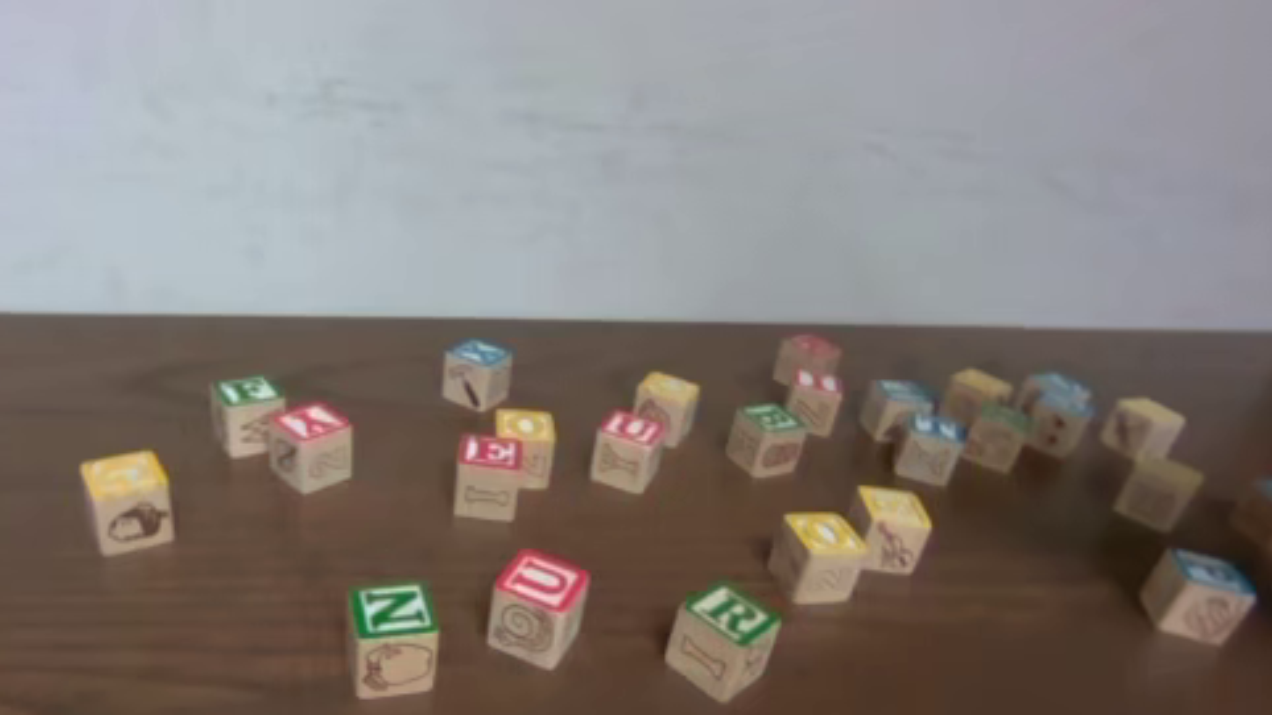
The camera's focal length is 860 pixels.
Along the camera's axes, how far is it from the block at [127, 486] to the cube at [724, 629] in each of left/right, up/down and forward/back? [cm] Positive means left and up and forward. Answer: [-24.0, -5.4, -3.1]
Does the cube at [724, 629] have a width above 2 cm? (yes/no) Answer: yes
